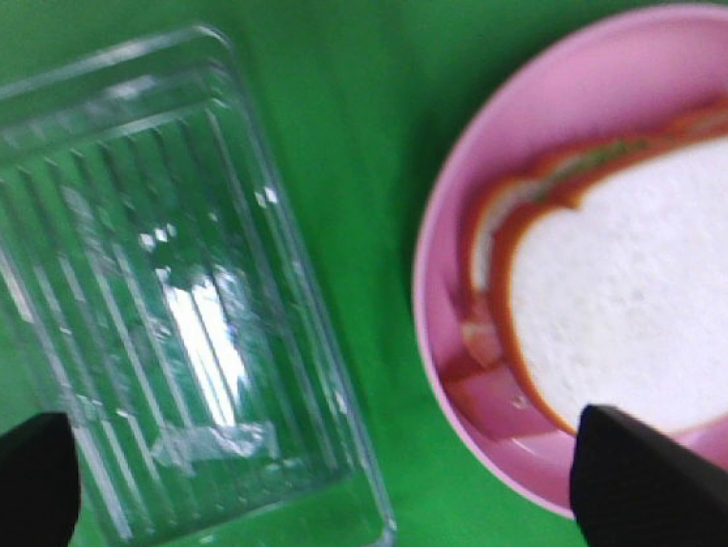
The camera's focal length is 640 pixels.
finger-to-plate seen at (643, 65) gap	8.5 in.
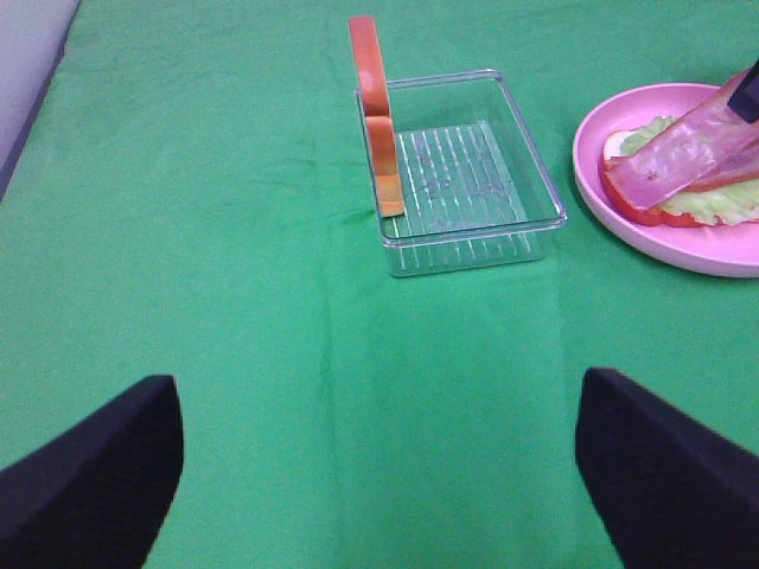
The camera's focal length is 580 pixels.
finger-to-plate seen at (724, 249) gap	16.3 in.
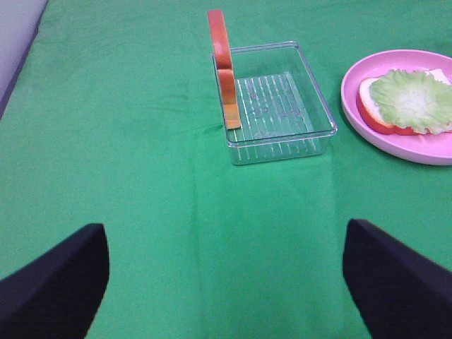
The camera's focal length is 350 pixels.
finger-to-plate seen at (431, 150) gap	16.2 in.
